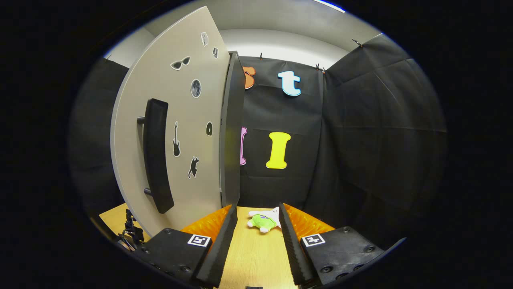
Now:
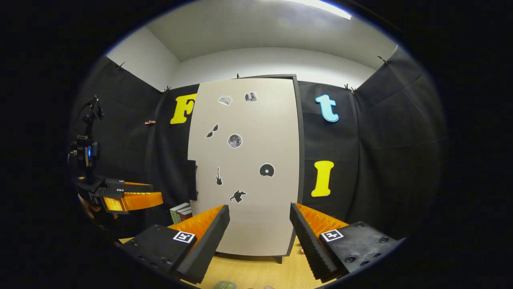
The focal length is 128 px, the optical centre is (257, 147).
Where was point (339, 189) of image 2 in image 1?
[296, 164]
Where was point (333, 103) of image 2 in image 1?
[297, 79]
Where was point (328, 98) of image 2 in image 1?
[293, 74]
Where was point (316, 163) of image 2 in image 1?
[270, 134]
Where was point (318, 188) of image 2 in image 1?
[273, 160]
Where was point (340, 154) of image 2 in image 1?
[300, 128]
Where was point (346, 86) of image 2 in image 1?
[317, 65]
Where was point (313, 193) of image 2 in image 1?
[268, 164]
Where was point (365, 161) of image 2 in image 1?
[327, 139]
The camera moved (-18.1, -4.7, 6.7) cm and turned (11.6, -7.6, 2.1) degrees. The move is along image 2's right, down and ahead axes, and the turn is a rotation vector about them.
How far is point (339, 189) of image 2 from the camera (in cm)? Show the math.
Match in image 1: (296, 164)
Lens distortion: too large to triangulate
Depth ~ 74.9 cm
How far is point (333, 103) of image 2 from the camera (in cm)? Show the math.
Match in image 1: (297, 79)
Lens distortion: too large to triangulate
Depth ~ 80.4 cm
